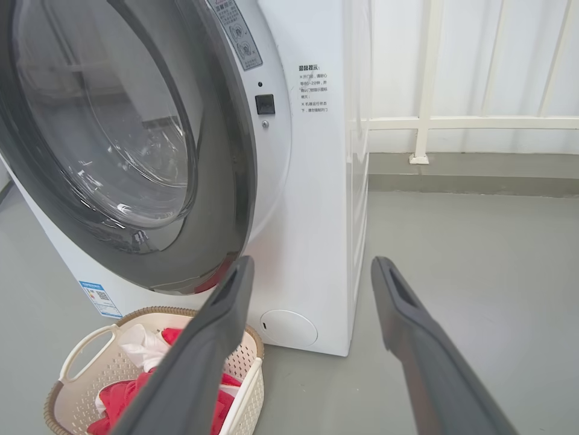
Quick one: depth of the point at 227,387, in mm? about 517 millimeters
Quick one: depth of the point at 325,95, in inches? about 13.0 inches
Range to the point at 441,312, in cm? about 63.9 centimeters
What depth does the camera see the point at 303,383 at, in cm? about 53.7 centimeters
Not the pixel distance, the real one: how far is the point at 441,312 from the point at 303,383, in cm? about 34.8 centimeters
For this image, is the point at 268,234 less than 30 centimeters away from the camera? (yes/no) no
